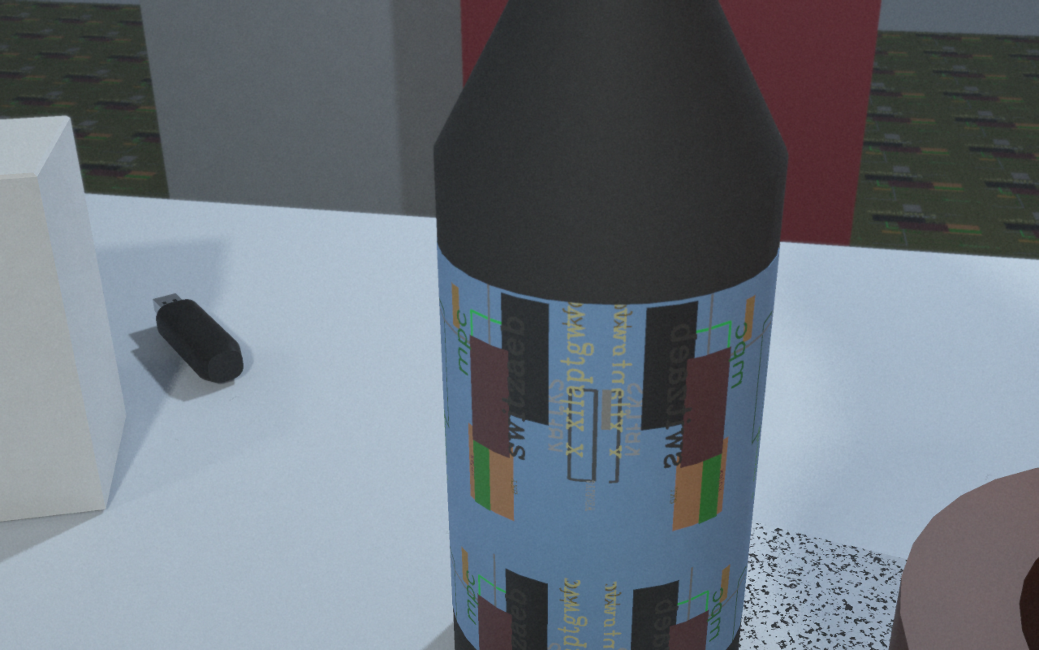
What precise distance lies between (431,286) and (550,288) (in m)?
0.240

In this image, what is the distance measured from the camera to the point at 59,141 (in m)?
0.276

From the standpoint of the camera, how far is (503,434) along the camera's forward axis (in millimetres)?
192

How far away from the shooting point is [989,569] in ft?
0.626

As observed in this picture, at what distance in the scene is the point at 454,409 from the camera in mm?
203

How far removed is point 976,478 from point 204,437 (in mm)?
212

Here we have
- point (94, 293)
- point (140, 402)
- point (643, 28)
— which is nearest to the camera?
point (643, 28)

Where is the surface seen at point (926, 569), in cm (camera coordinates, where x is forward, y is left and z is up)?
(19.1, -6.9, -4.1)

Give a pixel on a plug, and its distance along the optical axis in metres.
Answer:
(198, 339), 0.349 metres

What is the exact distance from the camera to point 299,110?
2285 mm

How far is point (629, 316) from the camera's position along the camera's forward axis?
176 millimetres

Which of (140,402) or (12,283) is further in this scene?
(140,402)

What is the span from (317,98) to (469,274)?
2.164 m

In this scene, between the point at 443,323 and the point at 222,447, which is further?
the point at 222,447

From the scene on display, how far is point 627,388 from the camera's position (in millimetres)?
181

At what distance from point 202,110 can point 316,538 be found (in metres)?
2.193

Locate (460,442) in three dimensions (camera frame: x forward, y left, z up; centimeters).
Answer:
(20.4, 1.1, -2.1)

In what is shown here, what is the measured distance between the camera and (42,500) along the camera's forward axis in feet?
0.935
